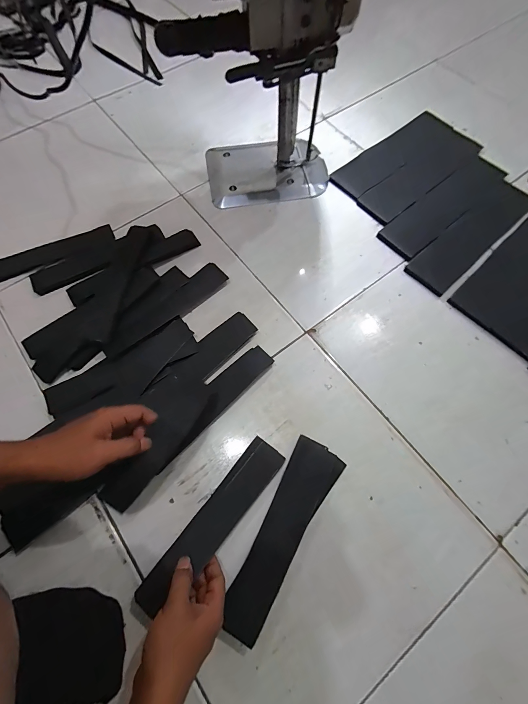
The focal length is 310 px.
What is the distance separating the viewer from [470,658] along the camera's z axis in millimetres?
374

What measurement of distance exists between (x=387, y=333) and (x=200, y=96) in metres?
0.746

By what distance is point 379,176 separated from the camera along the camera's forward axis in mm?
664

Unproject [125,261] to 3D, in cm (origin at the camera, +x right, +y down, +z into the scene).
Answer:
(-25.4, -16.7, 57.6)

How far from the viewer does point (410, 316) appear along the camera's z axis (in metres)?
0.553

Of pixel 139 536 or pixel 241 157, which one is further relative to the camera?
pixel 241 157

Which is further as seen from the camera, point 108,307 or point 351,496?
point 108,307

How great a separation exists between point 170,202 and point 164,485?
0.546 m

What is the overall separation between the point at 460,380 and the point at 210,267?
470mm

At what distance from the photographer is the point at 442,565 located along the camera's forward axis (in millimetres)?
413

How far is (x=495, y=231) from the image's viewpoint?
2.038ft

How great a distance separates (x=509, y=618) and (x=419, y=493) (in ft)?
0.538

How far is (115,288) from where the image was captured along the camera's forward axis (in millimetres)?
553

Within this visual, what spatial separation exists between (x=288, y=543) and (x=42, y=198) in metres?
0.797

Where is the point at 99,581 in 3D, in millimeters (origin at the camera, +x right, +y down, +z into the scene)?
(-213, 296, 405)

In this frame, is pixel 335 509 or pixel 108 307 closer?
pixel 335 509

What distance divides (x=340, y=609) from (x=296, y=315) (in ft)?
1.384

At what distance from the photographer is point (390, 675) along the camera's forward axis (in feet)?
1.213

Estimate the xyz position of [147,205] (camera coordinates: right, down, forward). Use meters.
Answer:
(-0.240, -0.303, 0.647)

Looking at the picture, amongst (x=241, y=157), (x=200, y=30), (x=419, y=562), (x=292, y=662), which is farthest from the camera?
(x=241, y=157)

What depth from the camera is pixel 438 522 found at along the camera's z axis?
435 mm

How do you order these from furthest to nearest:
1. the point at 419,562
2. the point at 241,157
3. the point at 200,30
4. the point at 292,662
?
the point at 241,157 > the point at 200,30 > the point at 419,562 > the point at 292,662

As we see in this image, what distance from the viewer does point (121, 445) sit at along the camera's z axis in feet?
1.157
